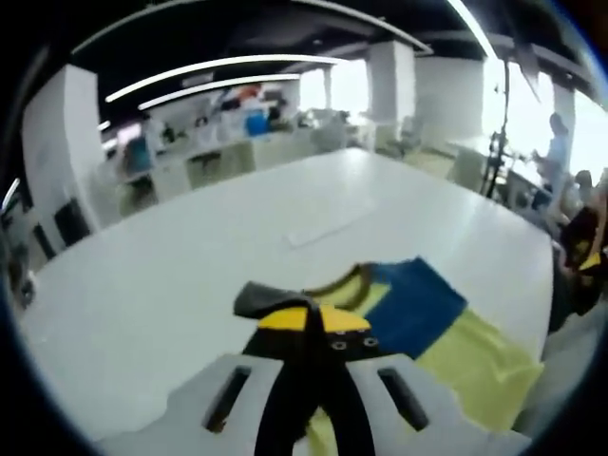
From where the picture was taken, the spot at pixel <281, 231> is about 50 centimeters away.
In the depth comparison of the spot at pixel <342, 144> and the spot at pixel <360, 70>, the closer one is the spot at pixel <342, 144>.
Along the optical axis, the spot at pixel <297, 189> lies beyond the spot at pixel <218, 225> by 17 centimeters.
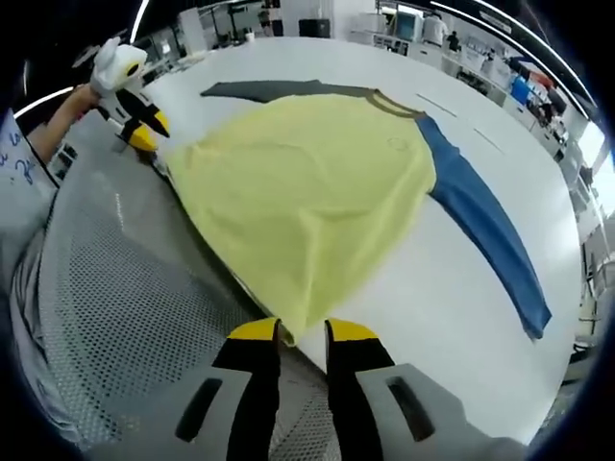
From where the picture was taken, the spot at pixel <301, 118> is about 30 centimeters away.
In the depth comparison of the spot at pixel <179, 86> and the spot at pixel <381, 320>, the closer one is the spot at pixel <381, 320>.
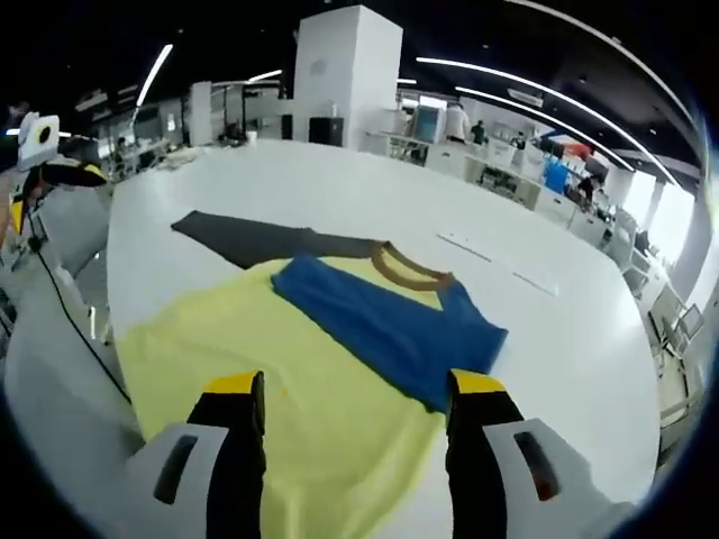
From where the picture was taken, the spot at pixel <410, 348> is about 25 centimeters away.
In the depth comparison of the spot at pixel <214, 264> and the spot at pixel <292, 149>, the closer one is the spot at pixel <214, 264>.
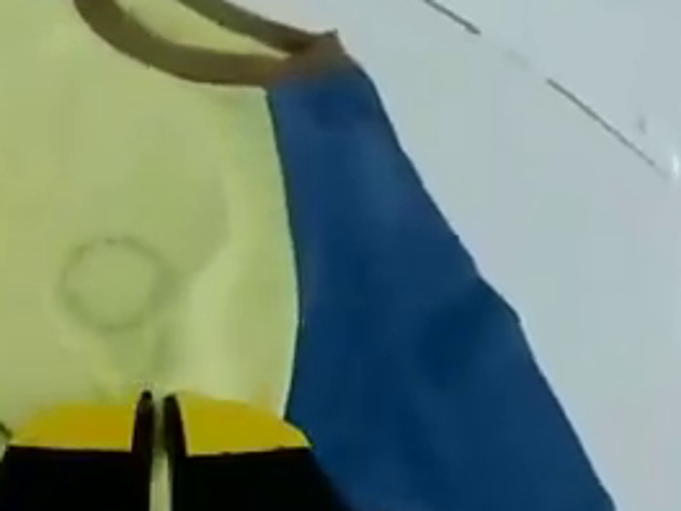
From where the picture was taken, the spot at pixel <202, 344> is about 15 centimeters away.
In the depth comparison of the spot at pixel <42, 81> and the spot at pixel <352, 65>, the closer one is the spot at pixel <42, 81>.
